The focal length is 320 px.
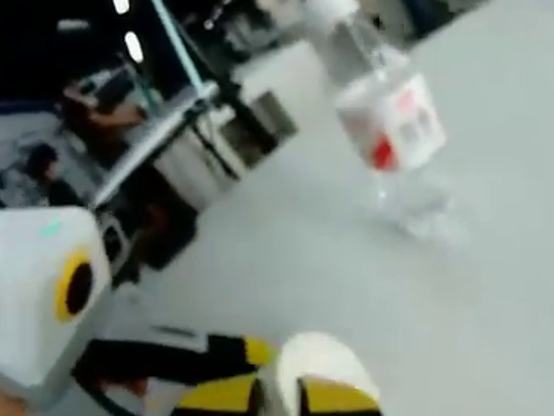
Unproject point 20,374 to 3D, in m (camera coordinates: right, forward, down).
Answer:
(-0.091, 0.075, 0.056)

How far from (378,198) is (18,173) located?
3416mm

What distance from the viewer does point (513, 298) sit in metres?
0.143

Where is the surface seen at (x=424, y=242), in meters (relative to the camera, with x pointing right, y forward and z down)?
(0.107, 0.216, 0.023)

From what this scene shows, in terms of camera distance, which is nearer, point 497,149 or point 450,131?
point 497,149

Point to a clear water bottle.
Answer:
[387, 117]

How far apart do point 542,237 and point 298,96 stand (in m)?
1.833

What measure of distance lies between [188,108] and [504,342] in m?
0.487

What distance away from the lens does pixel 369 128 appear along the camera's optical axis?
17.6cm

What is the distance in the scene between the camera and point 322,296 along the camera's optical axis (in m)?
0.235

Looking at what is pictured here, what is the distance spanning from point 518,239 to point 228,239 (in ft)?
1.036

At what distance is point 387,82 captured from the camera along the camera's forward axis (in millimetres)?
159

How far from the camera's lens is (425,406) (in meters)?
0.131

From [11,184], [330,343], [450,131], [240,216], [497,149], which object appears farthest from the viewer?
[11,184]

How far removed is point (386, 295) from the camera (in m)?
0.202

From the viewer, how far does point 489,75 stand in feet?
1.087

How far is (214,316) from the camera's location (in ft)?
0.961

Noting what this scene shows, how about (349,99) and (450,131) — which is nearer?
(349,99)
